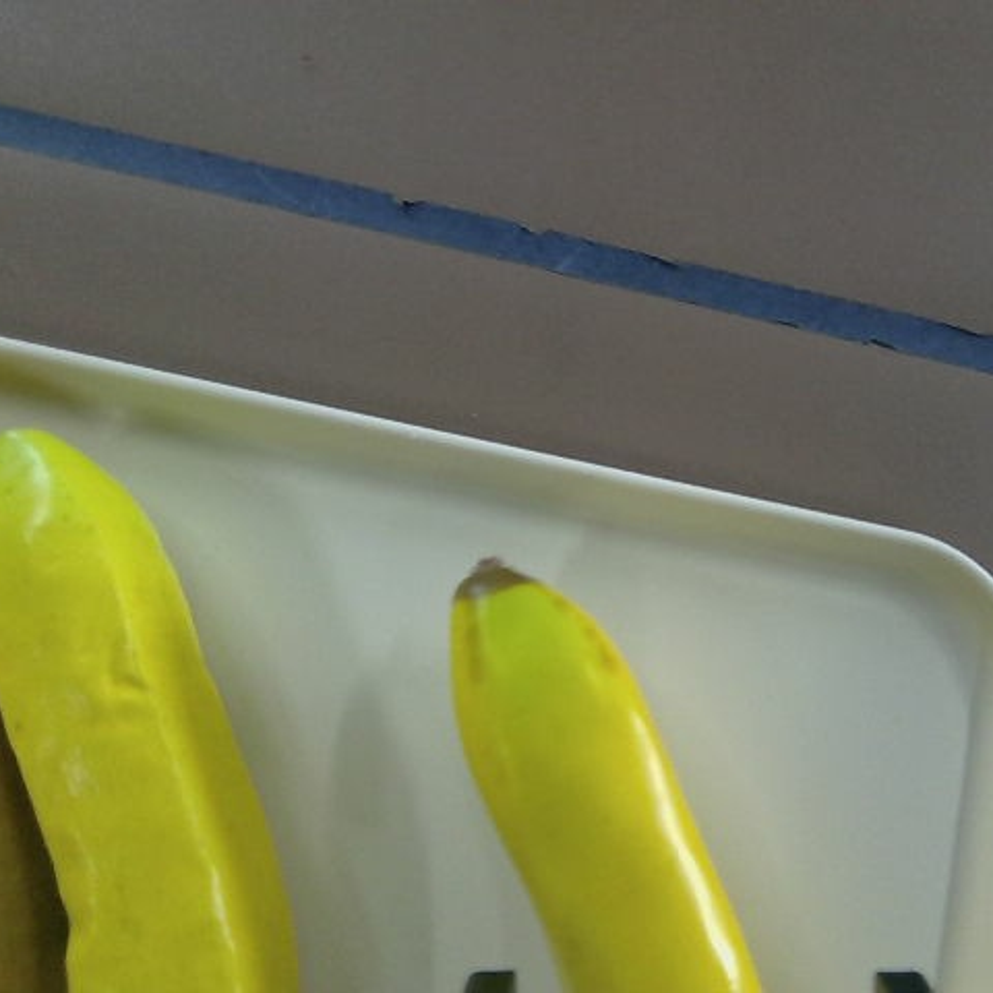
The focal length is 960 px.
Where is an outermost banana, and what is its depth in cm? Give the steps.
Pixel: (590, 809)
Edges: (497, 830), (668, 757)
Apparent span = √((668 - 497)² + (830 - 757)²) = 186 px
True span ≈ 3.4 cm
Depth = focal length · true span / apparent span = 960 · 3.4 / 186 = 17.5 cm
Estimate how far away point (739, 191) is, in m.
0.23
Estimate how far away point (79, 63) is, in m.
0.23
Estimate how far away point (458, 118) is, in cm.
23.1
